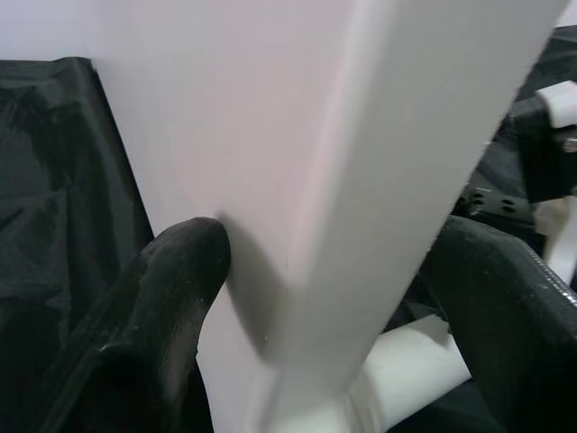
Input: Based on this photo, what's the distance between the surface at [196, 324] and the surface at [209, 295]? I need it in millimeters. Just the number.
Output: 10
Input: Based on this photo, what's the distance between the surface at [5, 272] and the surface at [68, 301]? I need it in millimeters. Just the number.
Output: 44
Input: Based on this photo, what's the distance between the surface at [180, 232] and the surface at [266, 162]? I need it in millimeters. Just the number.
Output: 25
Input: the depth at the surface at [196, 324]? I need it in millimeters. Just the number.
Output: 76
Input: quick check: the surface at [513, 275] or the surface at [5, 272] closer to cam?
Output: surface at [513, 275]
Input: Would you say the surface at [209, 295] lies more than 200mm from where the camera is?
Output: No
